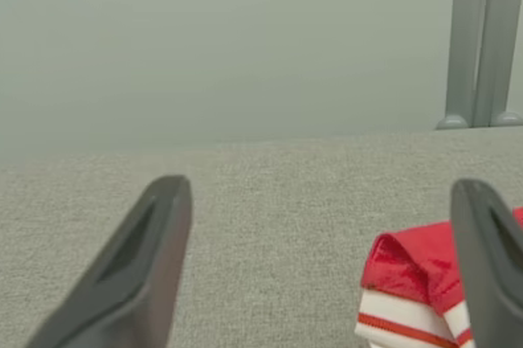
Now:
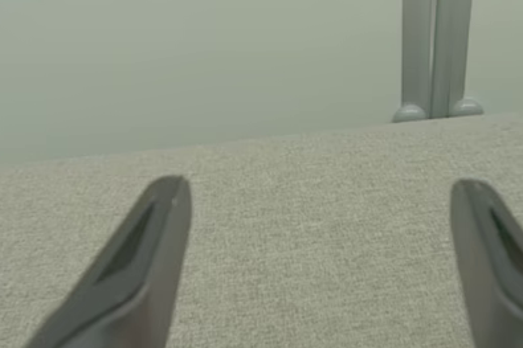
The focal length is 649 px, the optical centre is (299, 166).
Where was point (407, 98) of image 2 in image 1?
[450, 109]
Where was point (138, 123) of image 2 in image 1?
[194, 121]
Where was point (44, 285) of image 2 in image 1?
hidden
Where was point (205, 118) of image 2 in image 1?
[257, 119]
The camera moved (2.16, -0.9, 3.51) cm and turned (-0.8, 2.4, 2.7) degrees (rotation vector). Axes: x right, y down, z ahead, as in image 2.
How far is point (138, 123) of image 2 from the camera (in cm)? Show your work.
Same point in image 1: (194, 121)
Lens distortion: small
With the camera's turn undone = (194, 121) rotated by (0.8, -2.4, -2.7) degrees = (164, 117)
Disparity in x = 164 - 138 = 26 px
Pixels from centre = 164 - 299 = -135 px
Depth = (focal length · move right - pixels from centre · move ahead) / disparity = (649 · 2.16 - (-135) · 3.51) / 26 = (1401.84 - (-473.85)) / 26 = 1875.69 / 26 = 72.1 cm
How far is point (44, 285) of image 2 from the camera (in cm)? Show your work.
Same point in image 1: hidden, so can't triangulate
Depth ≈ 30.2 cm
